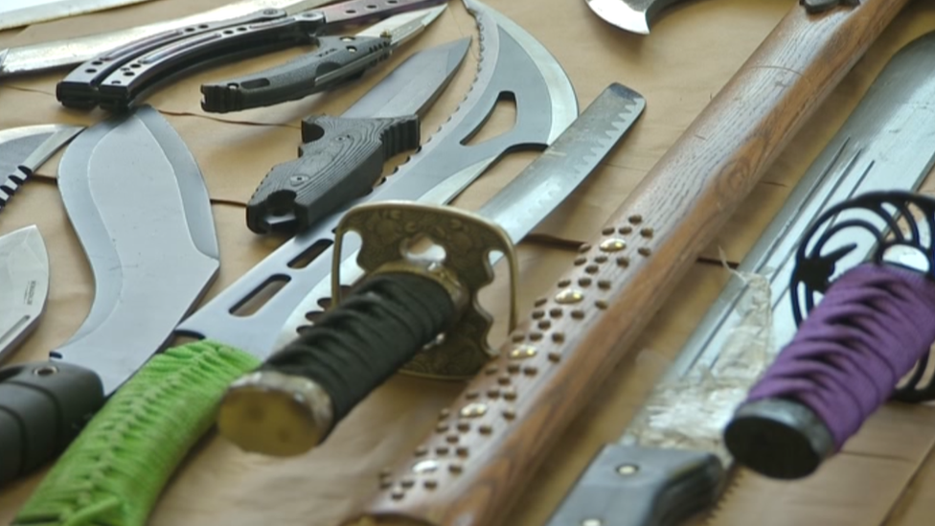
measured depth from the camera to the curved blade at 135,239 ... 1.33 meters
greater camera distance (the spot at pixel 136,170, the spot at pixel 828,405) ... The spot at pixel 136,170
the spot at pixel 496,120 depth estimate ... 1.49 meters
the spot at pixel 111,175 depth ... 1.41 meters
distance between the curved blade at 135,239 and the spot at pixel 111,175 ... 0.09 meters
